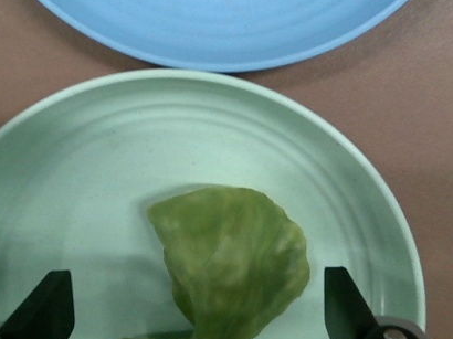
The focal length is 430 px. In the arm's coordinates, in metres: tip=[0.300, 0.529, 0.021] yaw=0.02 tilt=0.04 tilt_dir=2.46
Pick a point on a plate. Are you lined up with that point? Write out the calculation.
Plate: at (38, 183)
Going straight down, the gripper lands at: (200, 274)
Offset right in the image ≈ -0.068 m
Offset up in the image ≈ 0.033 m
Image right, in the arm's axes = (cos(yaw), sin(yaw)) = (cos(0.02), sin(0.02)) = (1.000, 0.020)
Image up, in the arm's axes = (-sin(yaw), cos(yaw)) = (-0.020, 1.000)
Move = offset right * image right + offset up * image up = -0.068 * (1.000, 0.020) + 0.033 * (-0.020, 1.000) = (-0.069, 0.032) m
New position = tip + move = (0.300, 0.529) + (-0.069, 0.032) = (0.231, 0.561) m
Distance to move = sqrt((-0.069)^2 + 0.032^2) = 0.076 m
Lined up (within 0.02 m)? 0.076 >= 0.02, so no
